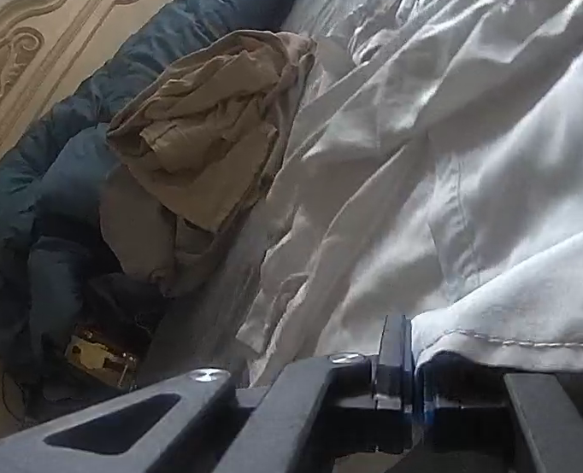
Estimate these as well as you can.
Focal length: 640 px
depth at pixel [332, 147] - 17 in
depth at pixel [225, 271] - 29 in
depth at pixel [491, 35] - 11 in
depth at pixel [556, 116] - 9 in
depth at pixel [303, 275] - 17 in
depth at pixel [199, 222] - 32 in
